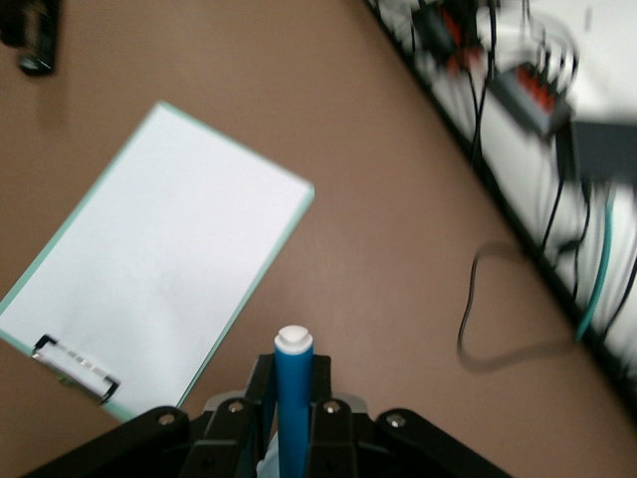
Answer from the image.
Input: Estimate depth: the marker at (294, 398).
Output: 0.146 meters
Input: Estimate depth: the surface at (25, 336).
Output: 0.396 meters
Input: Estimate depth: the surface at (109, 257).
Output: 0.417 meters
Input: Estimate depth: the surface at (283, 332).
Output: 0.145 meters
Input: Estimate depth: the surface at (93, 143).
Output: 0.451 meters
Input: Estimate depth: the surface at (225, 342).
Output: 0.401 meters
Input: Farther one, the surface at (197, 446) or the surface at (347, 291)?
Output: The surface at (347, 291)
